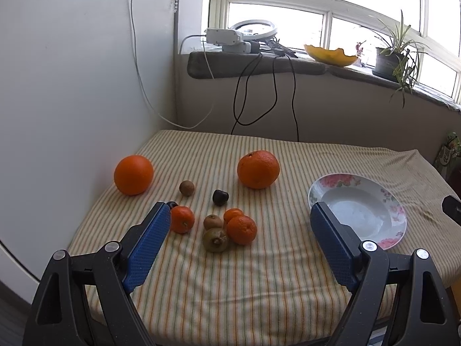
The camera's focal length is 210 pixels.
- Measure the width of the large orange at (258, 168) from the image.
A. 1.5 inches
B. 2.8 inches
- B
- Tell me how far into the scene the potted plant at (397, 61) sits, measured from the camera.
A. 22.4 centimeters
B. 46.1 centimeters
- B
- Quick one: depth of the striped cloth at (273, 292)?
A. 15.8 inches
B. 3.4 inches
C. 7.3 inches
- C
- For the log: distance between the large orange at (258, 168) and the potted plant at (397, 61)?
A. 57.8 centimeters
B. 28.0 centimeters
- A
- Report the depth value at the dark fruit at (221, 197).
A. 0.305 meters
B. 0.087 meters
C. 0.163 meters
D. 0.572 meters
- A
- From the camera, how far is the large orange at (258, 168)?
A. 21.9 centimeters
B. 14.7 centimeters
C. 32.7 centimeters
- C
